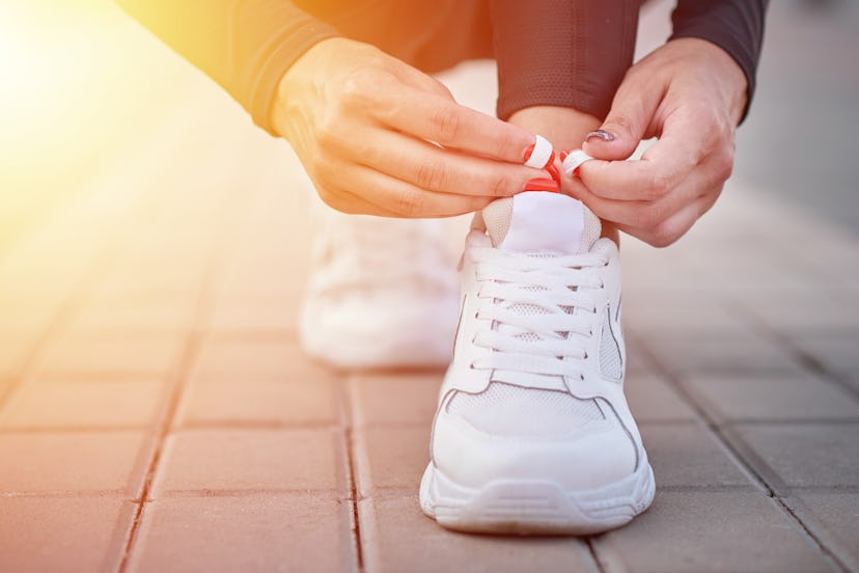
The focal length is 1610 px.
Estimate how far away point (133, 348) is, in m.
1.010
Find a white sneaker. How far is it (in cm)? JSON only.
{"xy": [535, 382], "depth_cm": 73.7}
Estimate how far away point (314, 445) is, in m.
0.837
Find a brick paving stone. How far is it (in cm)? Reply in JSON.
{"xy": [252, 460], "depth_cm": 81.2}
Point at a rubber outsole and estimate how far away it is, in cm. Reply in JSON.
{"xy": [534, 505], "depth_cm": 70.2}
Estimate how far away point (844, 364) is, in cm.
100.4
